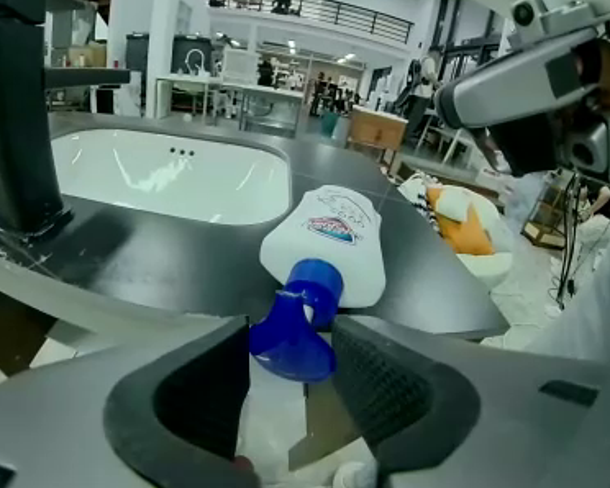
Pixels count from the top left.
Q: Estimate the distance from the camera to the spot at pixel (89, 99). Tell me briefly.
A: It's roughly 6.8 feet from the lens.
Q: Is the spot at pixel (432, 144) more in the foreground than the spot at pixel (243, 285)?
A: no
Q: What's the distance to the spot at pixel (312, 133) from the camera position? Tell me briefly.
A: 11.2 feet or so.
